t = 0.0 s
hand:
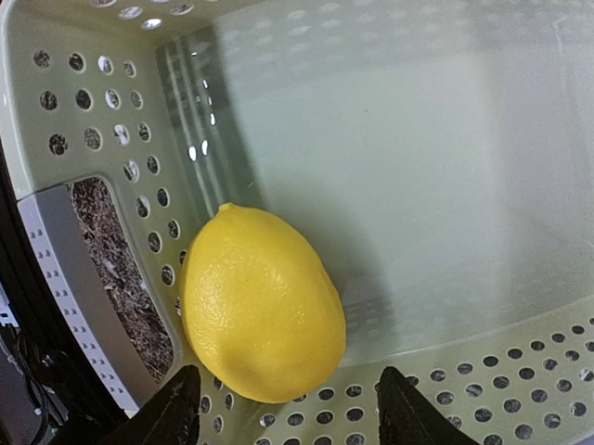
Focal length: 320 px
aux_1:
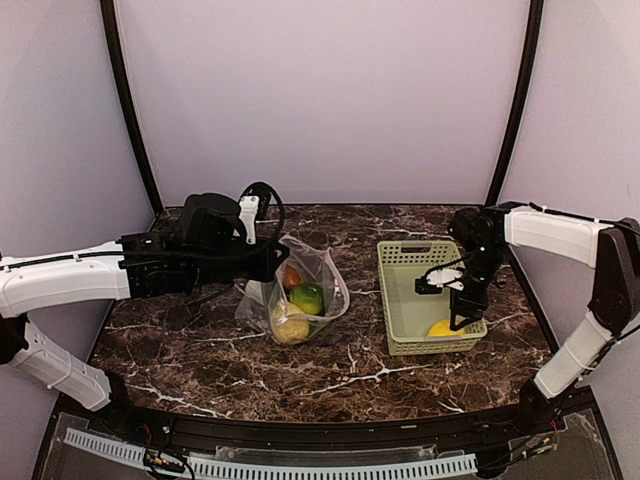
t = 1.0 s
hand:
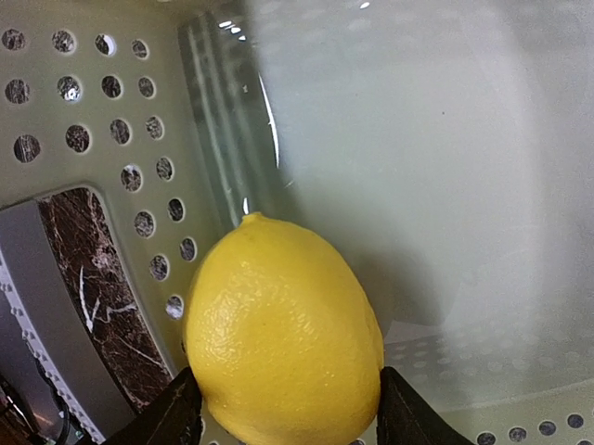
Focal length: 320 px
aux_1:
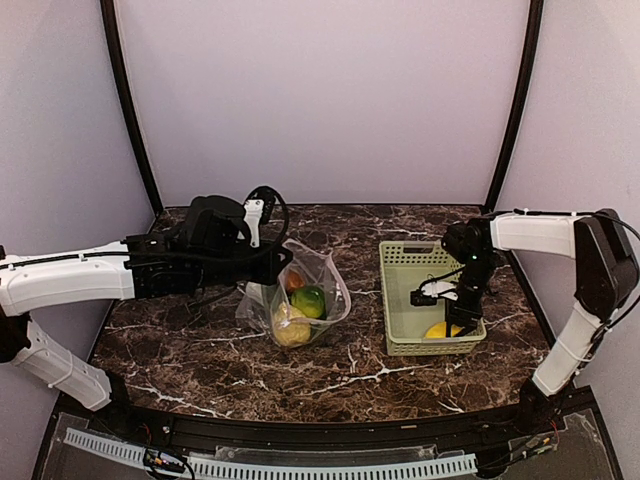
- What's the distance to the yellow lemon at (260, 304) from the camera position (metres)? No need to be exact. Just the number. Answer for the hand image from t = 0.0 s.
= 0.10
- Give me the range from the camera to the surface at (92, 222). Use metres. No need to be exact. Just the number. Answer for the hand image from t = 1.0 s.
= 0.15
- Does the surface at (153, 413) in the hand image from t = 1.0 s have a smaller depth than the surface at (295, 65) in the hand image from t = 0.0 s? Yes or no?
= Yes.
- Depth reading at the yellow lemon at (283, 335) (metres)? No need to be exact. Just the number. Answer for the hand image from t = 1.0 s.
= 0.07
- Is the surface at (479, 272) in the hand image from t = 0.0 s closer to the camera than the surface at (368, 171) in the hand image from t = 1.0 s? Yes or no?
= No.
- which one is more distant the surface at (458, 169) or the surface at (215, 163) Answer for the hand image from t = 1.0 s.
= surface at (215, 163)
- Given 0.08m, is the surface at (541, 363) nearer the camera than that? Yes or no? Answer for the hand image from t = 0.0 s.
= No.
